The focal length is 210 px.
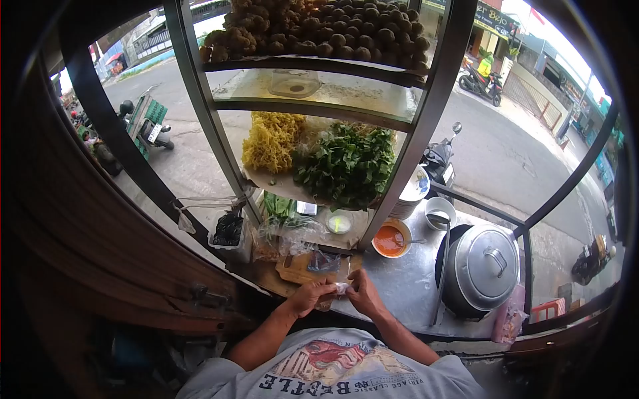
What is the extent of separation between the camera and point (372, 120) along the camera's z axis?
290 mm

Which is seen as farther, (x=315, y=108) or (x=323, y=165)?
(x=323, y=165)

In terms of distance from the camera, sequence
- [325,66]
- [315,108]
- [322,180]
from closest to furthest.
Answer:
[325,66] < [315,108] < [322,180]

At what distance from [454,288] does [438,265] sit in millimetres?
112

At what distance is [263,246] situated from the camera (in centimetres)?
68.1

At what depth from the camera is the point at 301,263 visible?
2.143 feet

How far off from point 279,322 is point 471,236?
0.700 metres

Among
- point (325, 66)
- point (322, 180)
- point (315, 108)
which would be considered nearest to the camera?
point (325, 66)

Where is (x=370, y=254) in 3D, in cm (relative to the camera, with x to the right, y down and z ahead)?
(19.1, 21.5, 69.6)

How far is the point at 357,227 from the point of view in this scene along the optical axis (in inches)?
27.80

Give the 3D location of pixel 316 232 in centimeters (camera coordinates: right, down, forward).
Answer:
(-0.3, 13.0, 69.3)

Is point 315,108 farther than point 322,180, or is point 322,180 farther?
point 322,180

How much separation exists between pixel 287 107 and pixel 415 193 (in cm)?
51.8

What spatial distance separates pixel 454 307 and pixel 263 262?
0.708 m

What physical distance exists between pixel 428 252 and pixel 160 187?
87.2 cm

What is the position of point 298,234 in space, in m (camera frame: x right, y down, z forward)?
(-0.060, 0.130, 0.658)

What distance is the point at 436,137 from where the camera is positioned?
3.599m

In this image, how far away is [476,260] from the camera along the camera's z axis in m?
0.535

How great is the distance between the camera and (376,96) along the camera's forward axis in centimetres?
31.2

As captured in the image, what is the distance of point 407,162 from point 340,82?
0.190 m

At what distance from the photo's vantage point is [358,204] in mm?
452

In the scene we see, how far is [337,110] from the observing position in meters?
0.298
